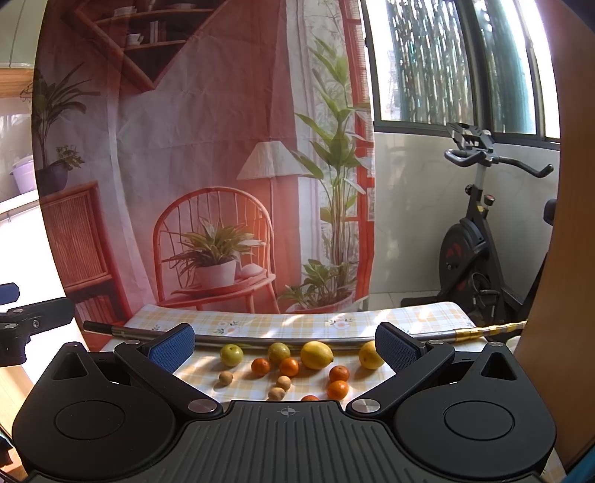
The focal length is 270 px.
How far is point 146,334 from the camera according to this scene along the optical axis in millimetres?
607

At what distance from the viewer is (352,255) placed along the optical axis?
3.802 ft

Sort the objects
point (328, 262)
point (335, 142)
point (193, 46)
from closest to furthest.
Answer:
point (193, 46)
point (335, 142)
point (328, 262)

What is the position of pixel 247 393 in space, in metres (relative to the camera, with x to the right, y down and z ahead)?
(-0.067, 0.244, 0.463)

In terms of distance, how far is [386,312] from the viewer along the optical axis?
678mm

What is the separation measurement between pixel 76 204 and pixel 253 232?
0.577 metres

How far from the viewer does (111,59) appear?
522 mm

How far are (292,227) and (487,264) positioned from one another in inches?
34.24

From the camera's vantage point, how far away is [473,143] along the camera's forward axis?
1009mm

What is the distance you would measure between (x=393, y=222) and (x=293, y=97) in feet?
3.175

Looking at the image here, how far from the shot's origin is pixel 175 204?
0.768m

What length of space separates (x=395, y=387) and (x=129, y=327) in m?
0.718

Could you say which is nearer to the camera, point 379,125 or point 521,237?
point 521,237

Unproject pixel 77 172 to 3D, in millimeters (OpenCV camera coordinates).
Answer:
(-577, -243, 589)

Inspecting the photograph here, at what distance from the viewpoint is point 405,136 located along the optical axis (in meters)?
1.332

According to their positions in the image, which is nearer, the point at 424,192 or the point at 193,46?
the point at 193,46

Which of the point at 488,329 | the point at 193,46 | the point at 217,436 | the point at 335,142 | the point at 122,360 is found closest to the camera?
the point at 217,436

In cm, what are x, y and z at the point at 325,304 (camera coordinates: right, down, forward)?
(17.7, 19.0, 117.1)

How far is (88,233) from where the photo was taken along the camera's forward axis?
656 millimetres

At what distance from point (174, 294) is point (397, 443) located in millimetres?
905

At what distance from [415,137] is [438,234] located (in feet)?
1.927

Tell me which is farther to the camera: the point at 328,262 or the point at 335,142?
the point at 328,262

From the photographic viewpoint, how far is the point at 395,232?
5.016 ft
